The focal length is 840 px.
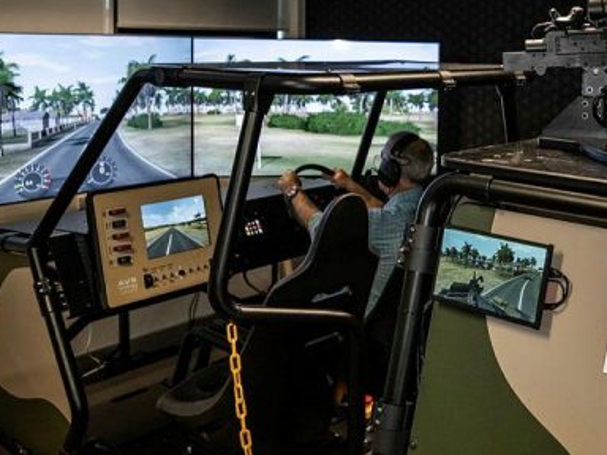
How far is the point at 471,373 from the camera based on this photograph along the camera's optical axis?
1237 mm

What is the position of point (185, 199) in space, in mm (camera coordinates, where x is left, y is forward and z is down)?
(440, 3189, -105)

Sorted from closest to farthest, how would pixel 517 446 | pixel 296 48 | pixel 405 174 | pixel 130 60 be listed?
pixel 517 446 < pixel 405 174 < pixel 130 60 < pixel 296 48

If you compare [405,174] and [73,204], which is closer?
[405,174]

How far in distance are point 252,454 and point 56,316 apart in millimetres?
713

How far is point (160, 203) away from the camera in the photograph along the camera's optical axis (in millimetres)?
3091

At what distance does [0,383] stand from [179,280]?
2.29ft

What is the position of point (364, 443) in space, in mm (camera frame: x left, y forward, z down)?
(-188, 2608, 662)

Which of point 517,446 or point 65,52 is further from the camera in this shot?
point 65,52

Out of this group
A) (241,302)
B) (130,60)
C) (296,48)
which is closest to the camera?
(241,302)

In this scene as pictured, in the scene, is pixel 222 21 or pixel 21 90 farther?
pixel 222 21

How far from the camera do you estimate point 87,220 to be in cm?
290

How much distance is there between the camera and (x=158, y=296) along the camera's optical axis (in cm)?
310

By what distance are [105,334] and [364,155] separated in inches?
66.1

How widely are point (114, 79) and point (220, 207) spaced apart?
35.0 inches

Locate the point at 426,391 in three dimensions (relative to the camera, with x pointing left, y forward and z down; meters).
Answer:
(-0.19, 1.29, 0.25)

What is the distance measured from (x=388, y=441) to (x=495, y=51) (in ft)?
11.5

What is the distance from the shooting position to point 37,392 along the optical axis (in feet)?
8.82

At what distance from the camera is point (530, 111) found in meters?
4.27

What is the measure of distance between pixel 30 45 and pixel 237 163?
182 centimetres

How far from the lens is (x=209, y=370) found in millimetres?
2681

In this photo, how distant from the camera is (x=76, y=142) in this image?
364cm

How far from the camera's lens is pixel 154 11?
4.59 meters
